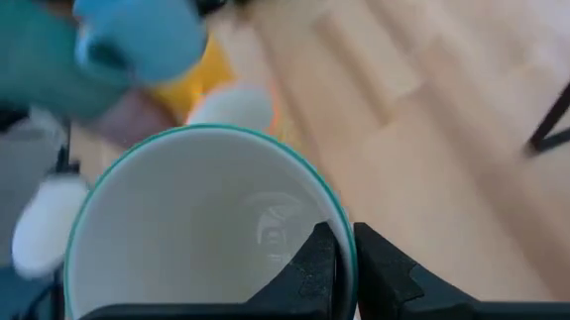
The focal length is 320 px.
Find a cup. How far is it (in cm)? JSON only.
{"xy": [203, 209], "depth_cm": 11.8}
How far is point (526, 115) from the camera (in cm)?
29.6
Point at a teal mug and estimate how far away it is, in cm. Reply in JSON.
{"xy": [142, 40], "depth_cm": 27.6}
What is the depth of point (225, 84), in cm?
35.3
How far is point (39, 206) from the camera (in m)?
0.28
